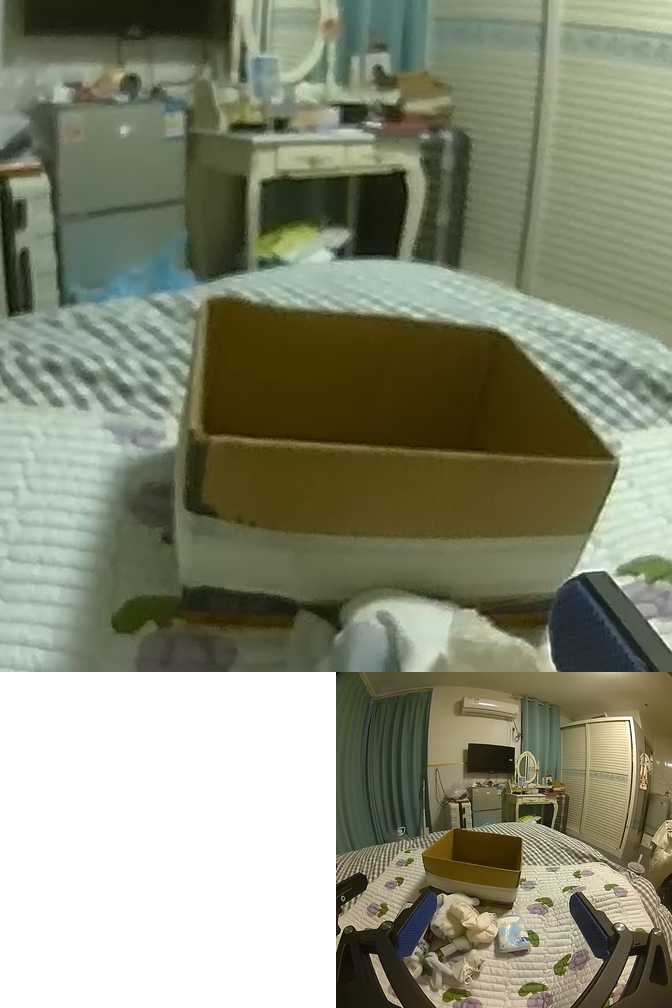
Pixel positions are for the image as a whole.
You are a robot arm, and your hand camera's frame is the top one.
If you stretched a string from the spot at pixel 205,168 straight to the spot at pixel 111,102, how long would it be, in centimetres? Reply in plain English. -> The segment joining the spot at pixel 205,168 and the spot at pixel 111,102 has a length of 50.7 cm.
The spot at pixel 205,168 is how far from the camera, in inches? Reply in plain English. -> The range from the camera to the spot at pixel 205,168 is 90.4 in.
